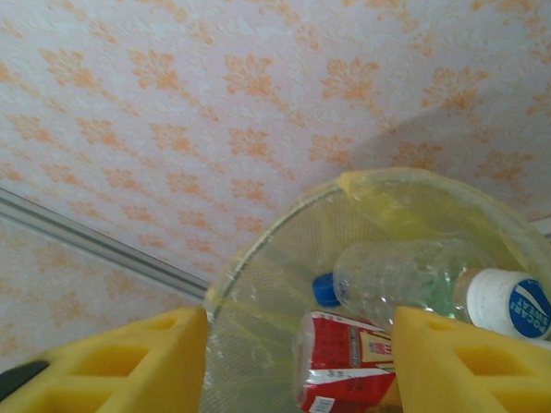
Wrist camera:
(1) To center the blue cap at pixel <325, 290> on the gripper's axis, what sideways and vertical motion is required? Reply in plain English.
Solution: The sideways and vertical offset from the gripper's axis to the blue cap at pixel <325, 290> is 0.022 metres right and 0.140 metres down.
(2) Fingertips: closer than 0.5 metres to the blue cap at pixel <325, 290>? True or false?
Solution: True
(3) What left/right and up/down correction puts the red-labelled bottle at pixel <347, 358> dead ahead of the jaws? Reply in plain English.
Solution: For a straight-on approach to the red-labelled bottle at pixel <347, 358>, shift the end effector 0.030 metres right and 0.124 metres down.
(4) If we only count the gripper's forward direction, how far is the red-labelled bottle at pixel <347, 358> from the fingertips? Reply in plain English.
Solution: The forward offset of the red-labelled bottle at pixel <347, 358> from the gripper's fingertips along the gripper's axis is 0.089 metres.
